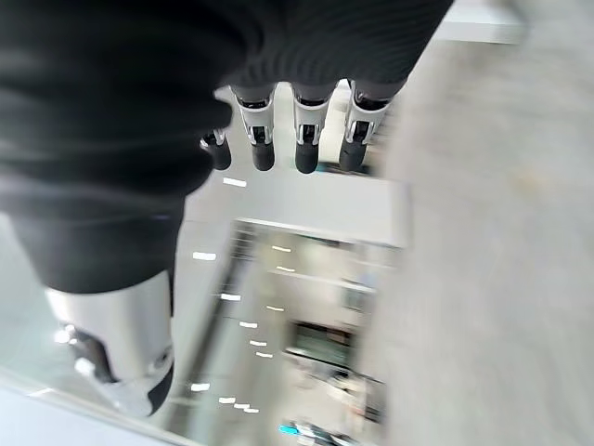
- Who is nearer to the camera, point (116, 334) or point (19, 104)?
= point (19, 104)
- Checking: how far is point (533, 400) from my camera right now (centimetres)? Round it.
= 96
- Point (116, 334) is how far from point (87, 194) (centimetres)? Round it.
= 5
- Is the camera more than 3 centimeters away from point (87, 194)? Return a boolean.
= True
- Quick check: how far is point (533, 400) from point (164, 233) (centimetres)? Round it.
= 135
